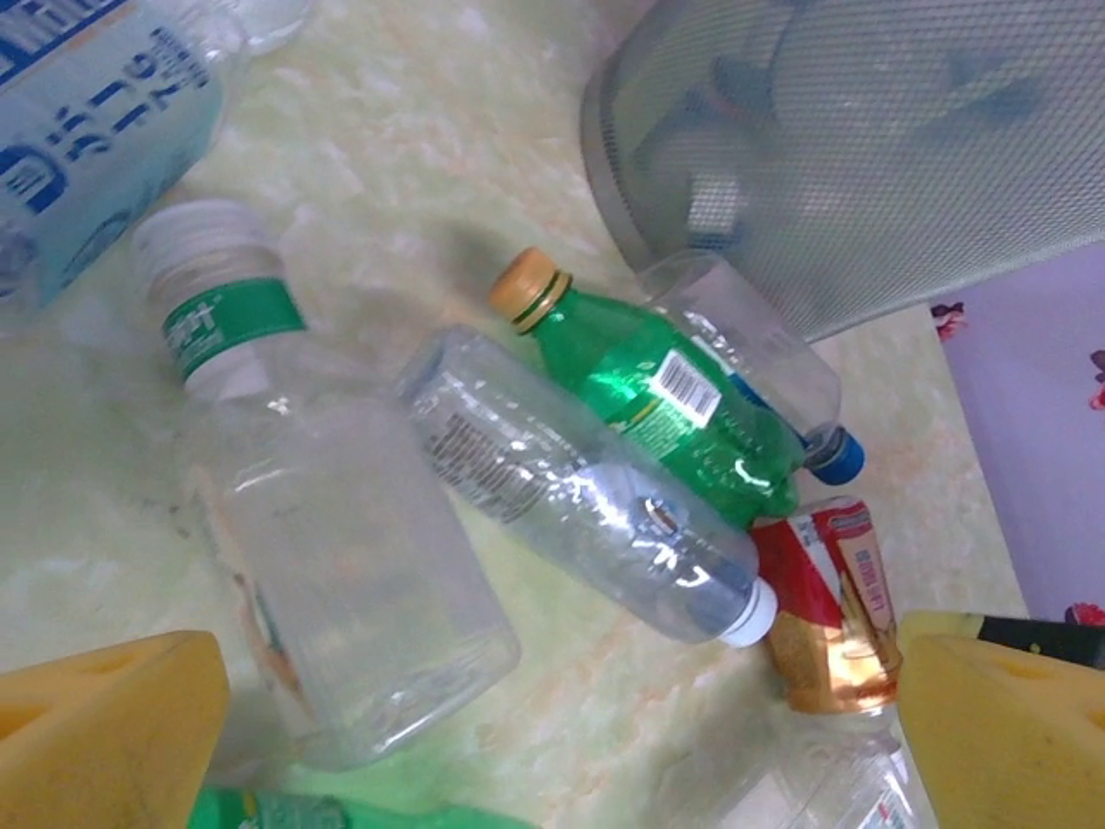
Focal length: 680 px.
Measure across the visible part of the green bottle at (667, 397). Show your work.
Real span: about 16.2 cm
Edges: (508, 266), (796, 503)
Apparent span = sqrt((796 - 508)^2 + (503 - 266)^2) = 373 px
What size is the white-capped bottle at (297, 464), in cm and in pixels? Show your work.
Real span: about 15.9 cm
Edges: (176, 208), (422, 727)
Apparent span = sqrt((422 - 176)^2 + (727 - 208)^2) = 574 px
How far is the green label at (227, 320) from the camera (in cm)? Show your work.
Real span: about 3.6 cm
Edges: (169, 345), (289, 295)
Apparent span = sqrt((289 - 169)^2 + (345 - 295)^2) = 130 px
Distance from the camera = focal length * real span / apparent span = 680 * 3.6 / 130 = 18.8 cm
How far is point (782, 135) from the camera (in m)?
0.28
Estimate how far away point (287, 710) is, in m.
0.17
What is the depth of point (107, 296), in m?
0.21
